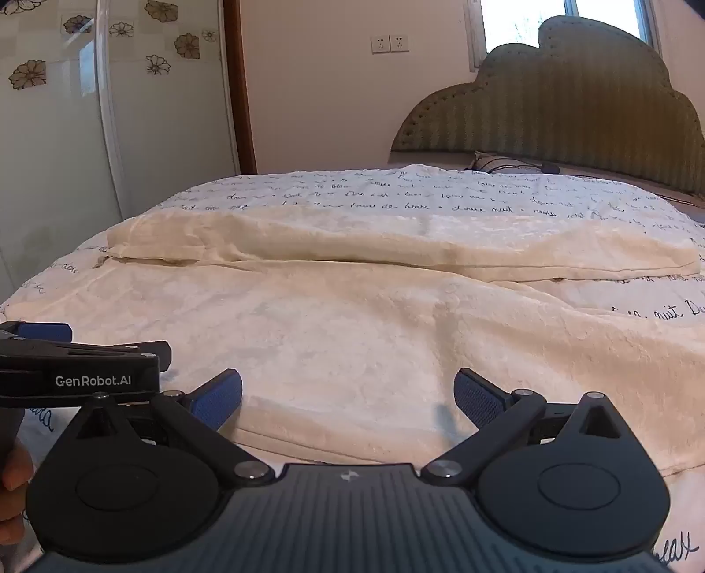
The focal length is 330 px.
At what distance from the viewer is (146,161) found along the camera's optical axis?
0.96 meters

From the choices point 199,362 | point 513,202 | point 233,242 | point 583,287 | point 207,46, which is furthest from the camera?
point 207,46

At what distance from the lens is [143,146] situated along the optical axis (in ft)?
3.04

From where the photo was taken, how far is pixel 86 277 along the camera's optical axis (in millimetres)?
330

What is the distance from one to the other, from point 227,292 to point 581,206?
577mm

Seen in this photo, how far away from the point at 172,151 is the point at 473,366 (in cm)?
135.5

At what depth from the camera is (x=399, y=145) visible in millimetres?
1389

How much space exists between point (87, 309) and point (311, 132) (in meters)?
1.47

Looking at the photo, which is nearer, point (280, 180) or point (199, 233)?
point (199, 233)

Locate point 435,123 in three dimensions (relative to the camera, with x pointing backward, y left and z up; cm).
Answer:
(-129.8, -37.9, 77.8)

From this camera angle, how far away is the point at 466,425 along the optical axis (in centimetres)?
15.0

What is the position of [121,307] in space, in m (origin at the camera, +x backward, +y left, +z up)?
(-0.266, 0.226, -0.011)

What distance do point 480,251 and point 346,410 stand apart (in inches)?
6.94

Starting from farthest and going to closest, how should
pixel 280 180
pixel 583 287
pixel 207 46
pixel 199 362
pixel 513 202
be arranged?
pixel 207 46 → pixel 280 180 → pixel 513 202 → pixel 583 287 → pixel 199 362

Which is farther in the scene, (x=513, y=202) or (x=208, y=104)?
(x=208, y=104)

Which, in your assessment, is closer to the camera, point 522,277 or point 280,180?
point 522,277

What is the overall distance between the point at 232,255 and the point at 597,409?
0.33 metres

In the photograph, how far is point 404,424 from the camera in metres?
0.16

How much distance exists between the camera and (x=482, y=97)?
1180 mm

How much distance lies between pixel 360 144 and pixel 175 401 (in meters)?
1.58

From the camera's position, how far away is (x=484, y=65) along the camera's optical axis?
1103 mm

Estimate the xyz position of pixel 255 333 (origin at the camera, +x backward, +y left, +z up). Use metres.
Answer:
(-0.226, 0.068, -0.026)

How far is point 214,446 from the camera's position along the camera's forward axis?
2.57 inches
